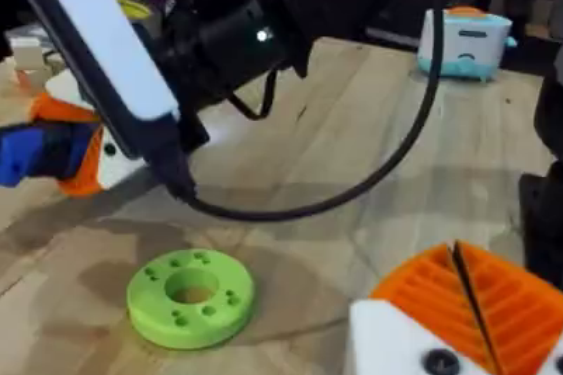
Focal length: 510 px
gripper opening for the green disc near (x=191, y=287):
8.6cm
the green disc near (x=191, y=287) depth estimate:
38.6cm
